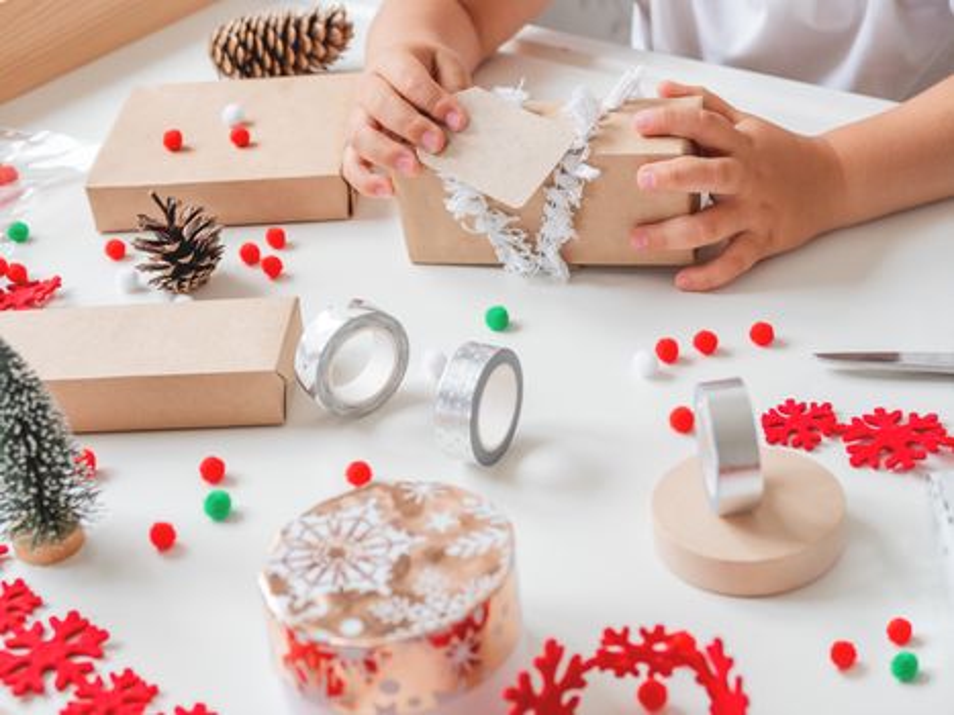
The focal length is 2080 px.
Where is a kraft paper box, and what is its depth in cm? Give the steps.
Position in the image: (591, 217)
Edge pixels: (403, 221), (697, 197)
Span in the image = √((697 − 403)² + (221 − 197)²) = 295 px
True span ≈ 13.1 cm
Distance = focal length × true span / span in the image = 2080 × 13.1 / 295 = 92.4 cm
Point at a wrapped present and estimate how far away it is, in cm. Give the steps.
Position in the image: (542, 184)
Edge pixels: (403, 209), (689, 152)
Span in the image = √((689 − 403)² + (209 − 152)²) = 292 px
True span ≈ 12.9 cm
Distance = focal length × true span / span in the image = 2080 × 12.9 / 292 = 91.9 cm
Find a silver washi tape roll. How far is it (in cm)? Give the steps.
Position in the image: (728, 446)
Edge pixels: (720, 380), (738, 513)
Span in the image = √((738 − 720)² + (513 − 380)²) = 134 px
True span ≈ 4.9 cm
Distance = focal length × true span / span in the image = 2080 × 4.9 / 134 = 76.1 cm
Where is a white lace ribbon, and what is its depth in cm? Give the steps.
Position in the image: (554, 191)
Edge pixels: (497, 258), (634, 68)
Span in the image = √((634 − 497)² + (258 − 68)²) = 234 px
True span ≈ 10.4 cm
Distance = focal length × true span / span in the image = 2080 × 10.4 / 234 = 92.4 cm
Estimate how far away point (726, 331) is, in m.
0.90
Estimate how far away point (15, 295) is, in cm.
94.7
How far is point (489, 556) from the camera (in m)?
0.73
